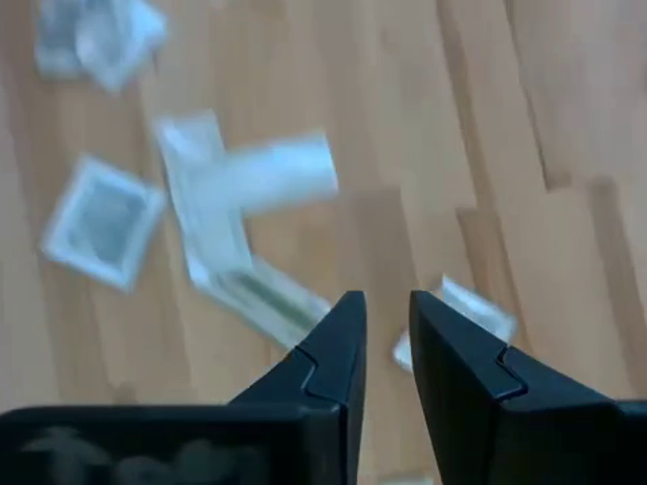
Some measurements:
What's the range from the camera to the surface at (x=116, y=336), in cm? Reply in plain English. Answer: Seen from the camera, the surface at (x=116, y=336) lies at a depth of 24.8 cm.
Not the pixel distance, the real one: how far is the surface at (x=545, y=251) from the surface at (x=30, y=309), in cm? Reply in plain English. Answer: The distance separating the surface at (x=545, y=251) and the surface at (x=30, y=309) is roughly 29.0 cm.
What's the distance from my viewpoint to the surface at (x=582, y=321), in cm? Reply in plain English. Answer: Looking through the camera, the surface at (x=582, y=321) is about 24.7 cm away.
Say whether the surface at (x=582, y=174) is located less than 50 cm from the camera that shot this. Answer: yep
Estimate the camera's range to the surface at (x=30, y=309). In cm, please. Reply in plain English. Answer: The distance from the camera to the surface at (x=30, y=309) comes out to 24.9 cm.
Let me know the depth of the surface at (x=161, y=237). In cm, please. Reply in plain English. Answer: Relative to the camera, the surface at (x=161, y=237) sits at a depth of 25.0 cm.
How long would a straight line from the surface at (x=161, y=237) to the surface at (x=116, y=336) be, in cm? Reply in plain English. Answer: The 3D distance between the surface at (x=161, y=237) and the surface at (x=116, y=336) comes to 5.9 cm.
